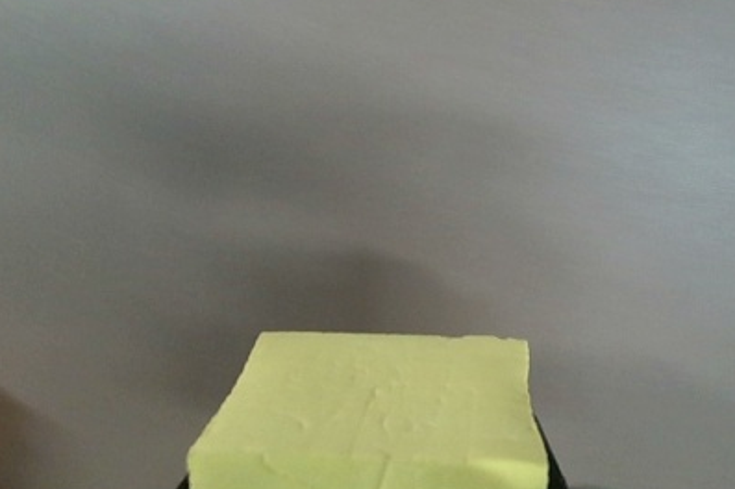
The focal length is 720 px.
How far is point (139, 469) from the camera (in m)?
0.27
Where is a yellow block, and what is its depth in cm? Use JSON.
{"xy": [371, 471], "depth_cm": 11.1}
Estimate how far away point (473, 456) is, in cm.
11.4
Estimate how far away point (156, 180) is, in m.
0.26
